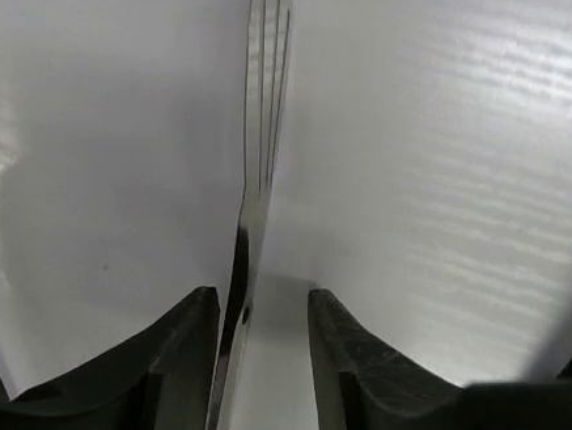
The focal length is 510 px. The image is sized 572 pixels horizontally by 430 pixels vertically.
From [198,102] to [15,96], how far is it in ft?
0.185

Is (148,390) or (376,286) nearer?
(148,390)

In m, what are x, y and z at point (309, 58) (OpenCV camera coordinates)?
(0.006, -0.042, 0.140)

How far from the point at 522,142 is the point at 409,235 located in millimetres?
38

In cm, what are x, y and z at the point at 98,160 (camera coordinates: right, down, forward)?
(-5.6, -1.6, 15.2)

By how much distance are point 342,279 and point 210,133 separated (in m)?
0.056

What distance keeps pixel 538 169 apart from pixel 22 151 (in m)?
0.149

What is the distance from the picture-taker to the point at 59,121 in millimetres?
152

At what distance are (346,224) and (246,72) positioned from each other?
0.165 ft

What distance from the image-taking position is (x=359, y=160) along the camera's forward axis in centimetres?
14.3

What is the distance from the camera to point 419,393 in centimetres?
7.2

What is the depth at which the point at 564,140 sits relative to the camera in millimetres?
136

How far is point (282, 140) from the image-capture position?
0.474 feet

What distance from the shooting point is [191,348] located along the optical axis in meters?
0.104

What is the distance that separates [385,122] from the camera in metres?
0.140

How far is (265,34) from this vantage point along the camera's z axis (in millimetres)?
140

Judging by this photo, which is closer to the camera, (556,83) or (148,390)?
(148,390)

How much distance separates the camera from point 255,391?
157 mm

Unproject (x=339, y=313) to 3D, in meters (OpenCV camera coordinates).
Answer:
(0.012, 0.023, 0.116)

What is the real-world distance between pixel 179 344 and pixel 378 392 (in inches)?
1.63
